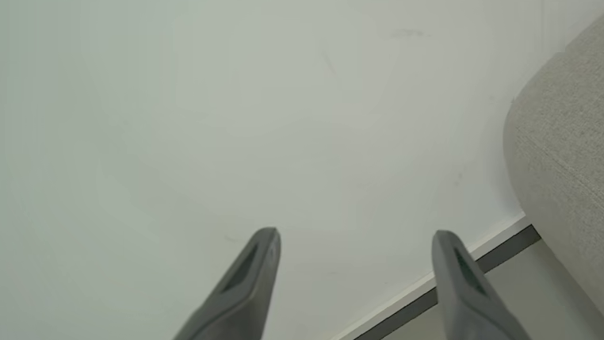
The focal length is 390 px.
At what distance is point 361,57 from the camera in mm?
546

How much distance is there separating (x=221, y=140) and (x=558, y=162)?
0.46 m

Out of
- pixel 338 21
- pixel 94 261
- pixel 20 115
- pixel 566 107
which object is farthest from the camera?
pixel 94 261

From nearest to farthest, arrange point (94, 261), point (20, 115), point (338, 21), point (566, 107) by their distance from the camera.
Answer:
point (566, 107), point (338, 21), point (20, 115), point (94, 261)

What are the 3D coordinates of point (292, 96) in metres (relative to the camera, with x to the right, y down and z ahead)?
(-0.013, -0.104, 0.576)

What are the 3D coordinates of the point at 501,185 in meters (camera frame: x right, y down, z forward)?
(0.329, 0.024, 0.606)

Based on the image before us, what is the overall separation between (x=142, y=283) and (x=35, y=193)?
0.22 metres

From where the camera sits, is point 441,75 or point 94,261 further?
point 94,261

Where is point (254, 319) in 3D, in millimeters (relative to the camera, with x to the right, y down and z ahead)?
(-11, 34, 86)

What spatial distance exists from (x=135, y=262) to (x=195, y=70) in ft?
1.20

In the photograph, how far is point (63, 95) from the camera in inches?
23.64

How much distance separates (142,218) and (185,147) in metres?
0.16

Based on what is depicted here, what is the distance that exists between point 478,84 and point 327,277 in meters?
0.42

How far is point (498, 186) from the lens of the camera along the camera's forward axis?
0.61m

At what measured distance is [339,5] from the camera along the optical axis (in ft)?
1.72

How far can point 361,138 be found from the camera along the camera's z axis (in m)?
0.59

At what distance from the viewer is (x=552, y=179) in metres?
0.31

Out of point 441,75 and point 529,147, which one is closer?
point 529,147

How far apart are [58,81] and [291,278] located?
1.520ft

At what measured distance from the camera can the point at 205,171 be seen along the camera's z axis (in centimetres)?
63.5

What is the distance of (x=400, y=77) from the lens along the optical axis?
552 mm

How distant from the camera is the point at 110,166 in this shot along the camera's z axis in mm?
641

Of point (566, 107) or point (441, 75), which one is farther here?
point (441, 75)
